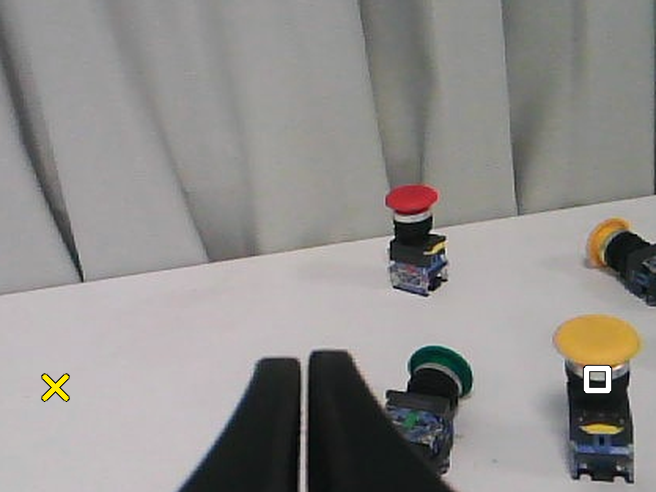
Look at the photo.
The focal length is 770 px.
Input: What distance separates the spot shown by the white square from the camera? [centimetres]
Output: 35.9 centimeters
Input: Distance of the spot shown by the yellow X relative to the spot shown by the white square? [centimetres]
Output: 36.3 centimeters
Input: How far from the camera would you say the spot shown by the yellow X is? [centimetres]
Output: 54.2 centimeters
